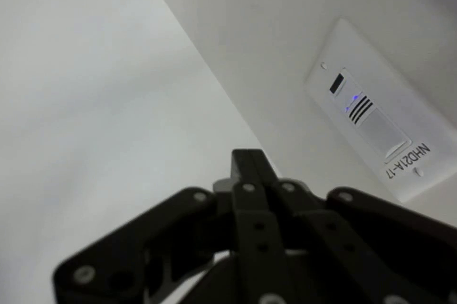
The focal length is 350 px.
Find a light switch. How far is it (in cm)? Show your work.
Position in the image: (383, 114)
Endpoints: (319, 55), (442, 180)
Apparent size = sqrt((442 - 319)**2 + (180 - 55)**2) = 175 px
Real size ~ 11.5 cm
Distance = focal length * real size / apparent size = 350 * 11.5 / 175 = 23.0 cm
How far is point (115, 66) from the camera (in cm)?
46.1
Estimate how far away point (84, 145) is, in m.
0.41
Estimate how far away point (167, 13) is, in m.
0.51
